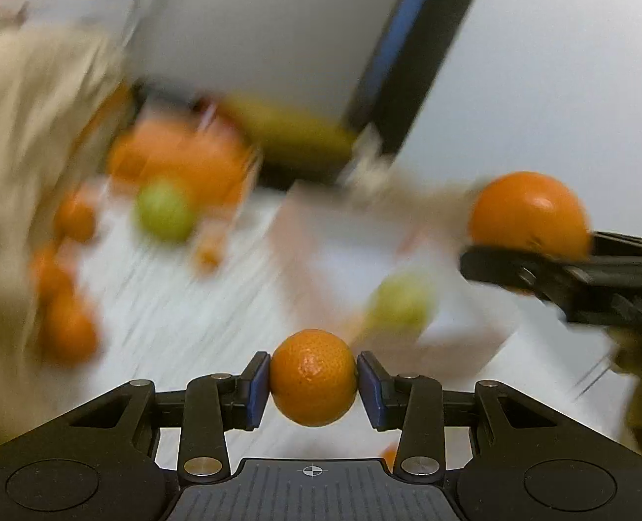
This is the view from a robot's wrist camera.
- Can you tell if pixel (236, 294) is more than 500 millimetres away from the camera? Yes or no?
- no
- What depth does the camera see pixel (385, 447) at? No need to be exact. Say it as you would aloud.
- two hundred fifty-two millimetres
- How far from the camera would you say the small mandarin at pixel (314, 378) is? No need to be exact. Say it as you would aloud. If something is missing from the image, reply not visible.
- one hundred thirty-two millimetres
